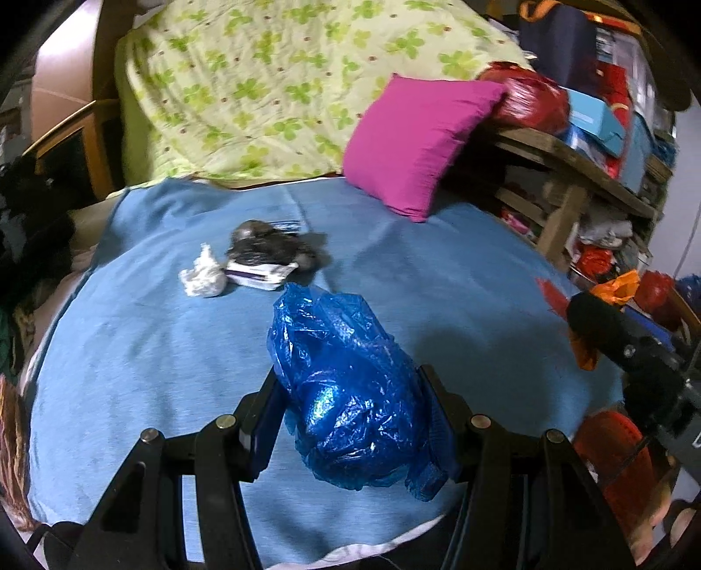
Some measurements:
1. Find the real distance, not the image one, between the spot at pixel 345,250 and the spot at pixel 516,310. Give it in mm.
270
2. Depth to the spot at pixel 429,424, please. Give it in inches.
3.5
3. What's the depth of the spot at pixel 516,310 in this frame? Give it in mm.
329
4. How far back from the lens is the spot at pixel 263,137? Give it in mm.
776
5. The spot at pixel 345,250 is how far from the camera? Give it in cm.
40.6
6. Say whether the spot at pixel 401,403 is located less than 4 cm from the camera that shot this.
no
